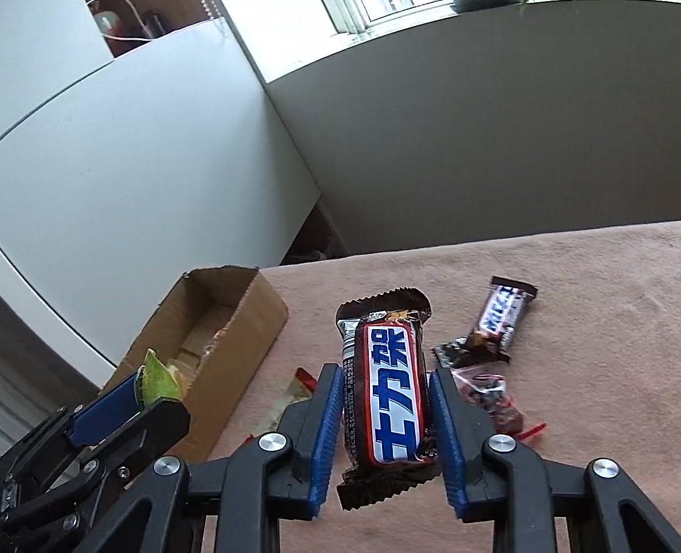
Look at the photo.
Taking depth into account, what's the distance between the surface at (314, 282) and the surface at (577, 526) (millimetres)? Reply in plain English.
The surface at (314, 282) and the surface at (577, 526) sit about 351 millimetres from each other.
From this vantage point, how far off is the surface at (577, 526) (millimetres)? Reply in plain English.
The camera is separated from the surface at (577, 526) by 52 millimetres.
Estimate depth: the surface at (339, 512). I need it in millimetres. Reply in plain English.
Seen from the camera, the surface at (339, 512) lies at a depth of 197 millimetres.
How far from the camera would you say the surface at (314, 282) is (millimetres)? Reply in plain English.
Measured from the camera, the surface at (314, 282) is 389 millimetres away.
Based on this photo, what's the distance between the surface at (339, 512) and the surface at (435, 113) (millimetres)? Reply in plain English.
A straight line from the surface at (339, 512) to the surface at (435, 113) would be 667 millimetres long.
